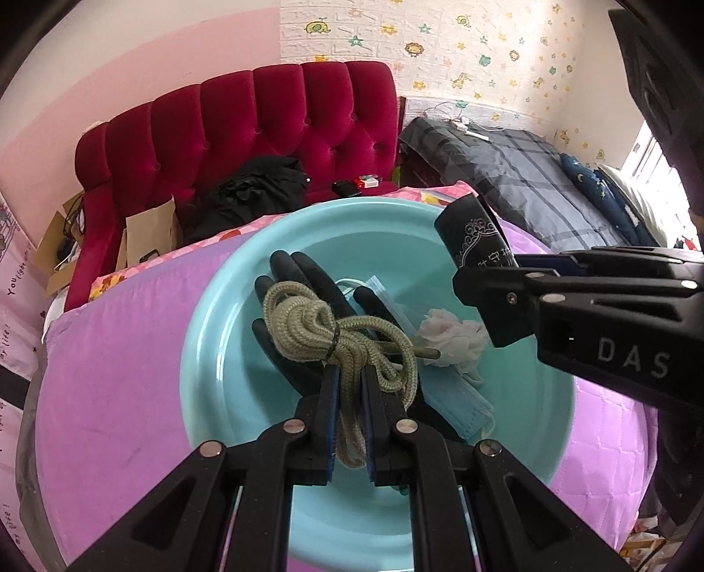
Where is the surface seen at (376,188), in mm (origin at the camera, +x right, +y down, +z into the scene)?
(113, -453, 992)

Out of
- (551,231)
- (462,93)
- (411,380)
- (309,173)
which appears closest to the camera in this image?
(411,380)

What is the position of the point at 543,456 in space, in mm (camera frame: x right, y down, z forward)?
(126, 98, 120)

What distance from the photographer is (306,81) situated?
0.695m

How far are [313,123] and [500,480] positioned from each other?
102.7cm

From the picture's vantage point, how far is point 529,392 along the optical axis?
0.560 feet

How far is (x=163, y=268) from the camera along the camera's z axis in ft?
0.926

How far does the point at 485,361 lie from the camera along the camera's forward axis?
22.4 cm

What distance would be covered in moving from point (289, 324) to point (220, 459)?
0.065 metres

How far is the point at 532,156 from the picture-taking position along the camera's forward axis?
41.81 inches

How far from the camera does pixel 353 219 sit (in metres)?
0.224

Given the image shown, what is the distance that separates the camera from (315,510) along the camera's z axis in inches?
5.07

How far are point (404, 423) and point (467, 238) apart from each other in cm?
9.0

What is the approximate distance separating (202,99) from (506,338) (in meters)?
1.007

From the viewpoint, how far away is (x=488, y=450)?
0.063 meters

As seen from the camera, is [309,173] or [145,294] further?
[309,173]

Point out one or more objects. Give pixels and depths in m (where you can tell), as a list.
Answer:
- coiled olive rope (307, 329)
- teal basin (210, 308): 0.164 m
- blue face mask (457, 401): 0.208 m
- pouch (475, 250): 0.118 m
- white fluffy tuft (449, 333): 0.214 m
- black glove (299, 272): 0.196 m

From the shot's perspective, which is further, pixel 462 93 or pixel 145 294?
pixel 462 93
